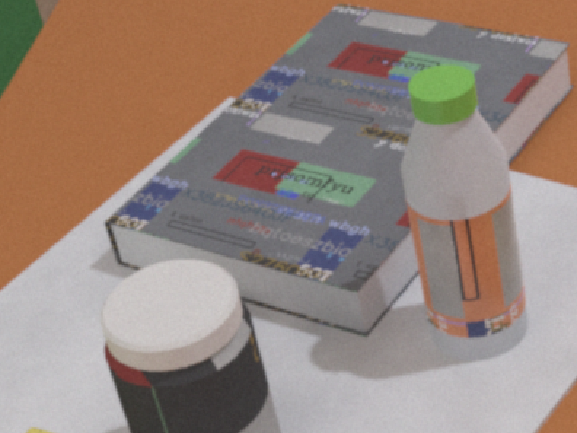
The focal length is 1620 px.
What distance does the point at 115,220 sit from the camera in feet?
2.92

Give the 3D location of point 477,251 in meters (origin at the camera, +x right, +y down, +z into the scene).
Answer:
(0.088, 0.016, 0.750)

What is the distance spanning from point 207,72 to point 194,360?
1.309ft

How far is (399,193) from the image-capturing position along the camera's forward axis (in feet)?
2.82

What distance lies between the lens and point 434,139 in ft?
2.38

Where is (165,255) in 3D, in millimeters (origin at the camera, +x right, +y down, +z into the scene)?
(-67, 21, 881)

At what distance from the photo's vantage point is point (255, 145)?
36.34 inches

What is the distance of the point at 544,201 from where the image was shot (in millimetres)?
881

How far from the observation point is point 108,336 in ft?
2.31

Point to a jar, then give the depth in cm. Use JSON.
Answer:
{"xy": [190, 379], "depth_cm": 70.0}

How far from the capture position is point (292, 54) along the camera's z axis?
996 mm

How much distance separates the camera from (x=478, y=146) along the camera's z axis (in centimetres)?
72.9

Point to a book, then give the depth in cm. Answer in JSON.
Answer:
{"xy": [330, 164], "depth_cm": 89.4}

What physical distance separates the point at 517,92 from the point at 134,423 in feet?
1.05
